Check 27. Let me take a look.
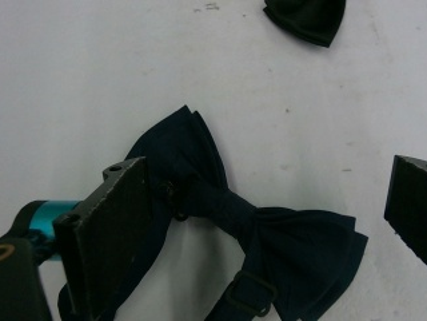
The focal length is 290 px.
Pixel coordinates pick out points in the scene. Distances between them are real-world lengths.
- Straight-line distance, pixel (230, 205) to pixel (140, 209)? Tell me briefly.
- Straight line: 49 mm.
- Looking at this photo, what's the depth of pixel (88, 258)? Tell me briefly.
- I'd estimate 66 mm.
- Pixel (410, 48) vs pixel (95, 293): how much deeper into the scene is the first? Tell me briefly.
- Depth difference is 97 mm.
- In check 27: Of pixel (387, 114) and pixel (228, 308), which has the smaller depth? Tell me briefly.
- Should be pixel (228, 308).
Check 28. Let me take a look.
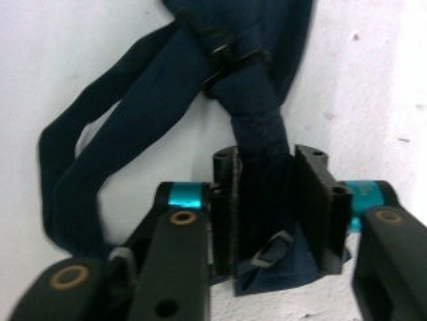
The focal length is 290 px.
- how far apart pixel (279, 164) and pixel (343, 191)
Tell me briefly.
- roughly 27 mm
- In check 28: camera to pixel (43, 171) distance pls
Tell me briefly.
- Roughly 102 mm from the viewpoint.
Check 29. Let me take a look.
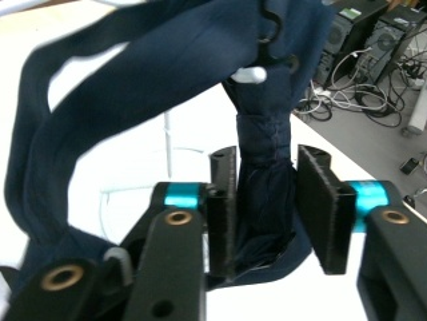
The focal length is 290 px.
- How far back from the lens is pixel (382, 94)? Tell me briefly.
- Roughly 1456 mm.
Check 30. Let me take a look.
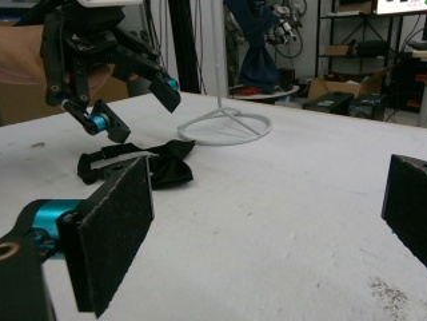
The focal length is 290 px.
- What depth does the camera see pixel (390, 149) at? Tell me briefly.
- It's 312 mm away.
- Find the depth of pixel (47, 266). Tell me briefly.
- It's roughly 201 mm from the lens.
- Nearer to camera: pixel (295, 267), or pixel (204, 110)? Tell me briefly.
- I'd say pixel (295, 267).
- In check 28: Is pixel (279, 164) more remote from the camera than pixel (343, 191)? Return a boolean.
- true
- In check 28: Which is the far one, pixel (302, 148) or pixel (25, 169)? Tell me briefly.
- Probably pixel (25, 169).
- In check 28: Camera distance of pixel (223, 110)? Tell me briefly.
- About 103 mm from the camera.
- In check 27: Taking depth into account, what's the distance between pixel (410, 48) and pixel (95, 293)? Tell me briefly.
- That's roughly 201 mm.
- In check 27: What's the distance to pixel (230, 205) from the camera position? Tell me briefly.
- That's 133 mm.
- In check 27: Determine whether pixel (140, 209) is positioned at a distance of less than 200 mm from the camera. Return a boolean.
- true
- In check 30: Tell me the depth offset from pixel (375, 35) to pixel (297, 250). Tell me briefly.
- Estimated -2569 mm.
